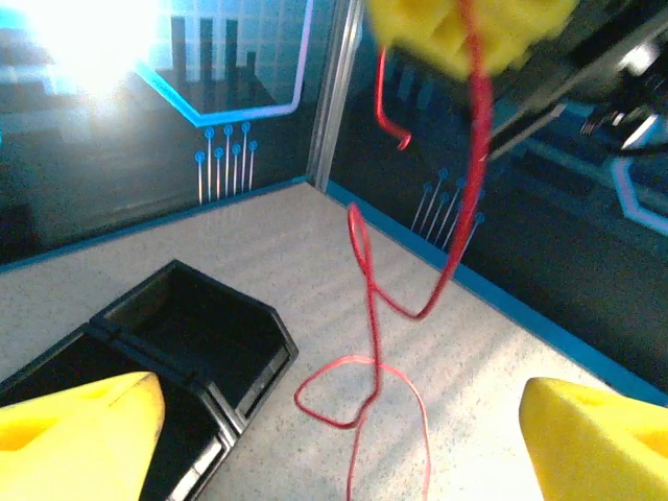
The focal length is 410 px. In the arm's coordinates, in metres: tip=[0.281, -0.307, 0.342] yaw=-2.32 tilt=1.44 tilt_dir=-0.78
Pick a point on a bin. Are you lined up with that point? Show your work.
Bin: at (224, 290)
Going straight down, the gripper lands: below the picture
Offset right in the picture ≈ -0.081 m
Offset up in the picture ≈ 0.293 m
Picture right, in the arm's axes = (cos(yaw), sin(yaw)) = (cos(-2.32), sin(-2.32)) = (-0.681, -0.732)
Picture up, in the arm's axes = (-sin(yaw), cos(yaw)) = (0.732, -0.681)
Move = offset right * picture right + offset up * picture up = -0.081 * (-0.681, -0.732) + 0.293 * (0.732, -0.681) = (0.270, -0.140) m
Target = tip + move = (0.281, -0.307) + (0.270, -0.140) = (0.551, -0.447) m
Length of the move = sqrt(0.270^2 + (-0.140)^2) = 0.304 m
Lined up (within 0.02 m)? 0.304 >= 0.02, so no
